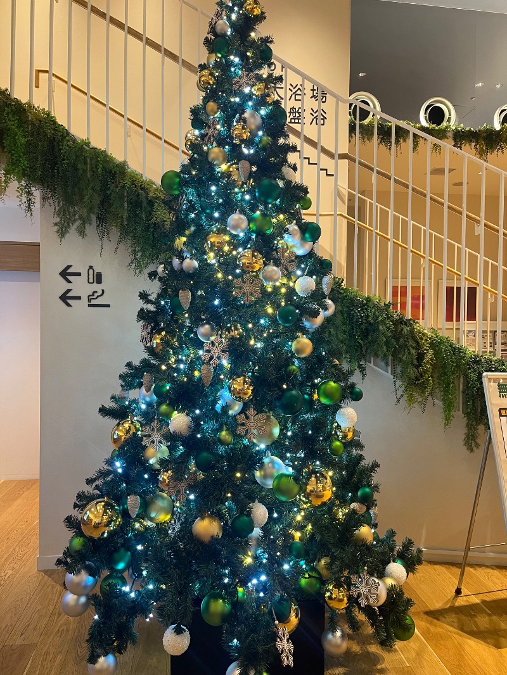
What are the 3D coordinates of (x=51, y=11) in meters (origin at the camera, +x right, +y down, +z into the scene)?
(-1.13, -1.81, 2.79)

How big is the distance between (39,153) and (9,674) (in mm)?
2381

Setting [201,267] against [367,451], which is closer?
[201,267]

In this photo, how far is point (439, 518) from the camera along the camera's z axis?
9.62 feet

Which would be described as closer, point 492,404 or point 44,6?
point 492,404

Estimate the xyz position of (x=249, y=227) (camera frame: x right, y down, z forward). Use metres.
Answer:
(-0.01, -0.40, 1.82)

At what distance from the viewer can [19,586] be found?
2.61 metres

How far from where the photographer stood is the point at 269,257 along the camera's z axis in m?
1.86

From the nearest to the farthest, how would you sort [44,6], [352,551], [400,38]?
[352,551] → [44,6] → [400,38]

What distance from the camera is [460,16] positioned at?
596 centimetres

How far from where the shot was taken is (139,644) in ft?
7.02

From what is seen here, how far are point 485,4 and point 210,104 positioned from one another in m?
5.12

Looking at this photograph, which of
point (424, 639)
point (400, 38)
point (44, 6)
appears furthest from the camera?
point (400, 38)

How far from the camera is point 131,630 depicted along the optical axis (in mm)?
1742

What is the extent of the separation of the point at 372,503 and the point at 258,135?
155 cm

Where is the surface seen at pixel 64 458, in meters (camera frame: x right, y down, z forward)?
(-1.08, 0.69, 2.87)

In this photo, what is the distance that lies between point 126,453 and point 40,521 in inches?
54.1

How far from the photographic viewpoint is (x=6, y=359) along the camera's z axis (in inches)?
189

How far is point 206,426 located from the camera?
70.1 inches

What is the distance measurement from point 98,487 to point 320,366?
952mm

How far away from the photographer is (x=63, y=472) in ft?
9.42

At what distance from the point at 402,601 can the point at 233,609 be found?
68 centimetres
